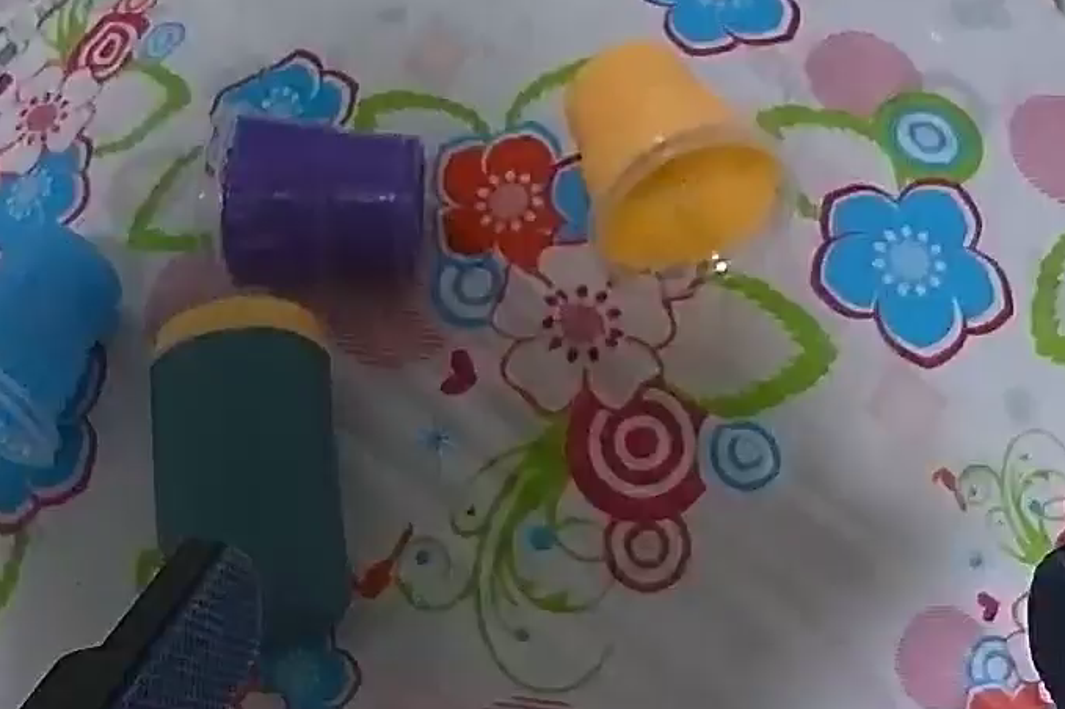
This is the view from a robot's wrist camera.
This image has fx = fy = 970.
Prompt: If the arm picks up objects in order from the right of the image to the left, which does it grab first, the orange cup located at [679, 171] or the purple cup located at [322, 206]?
(A) the purple cup
(B) the orange cup
Response: (B) the orange cup

Prompt: Scanning upward from the bottom edge of the image, which of the orange cup located at [679, 171] or the blue cup located at [8, 355] do you hit first?
(A) the blue cup
(B) the orange cup
Response: (A) the blue cup

Prompt: To centre the purple cup located at [322, 206] in the photo, should the purple cup located at [322, 206] be slid right or left, as seen from the camera?
(A) left
(B) right
Response: (B) right

Prompt: If the image is read out row by row starting from the top, is the blue cup located at [8, 355] reached after the purple cup located at [322, 206]?
(A) no
(B) yes
Response: (B) yes

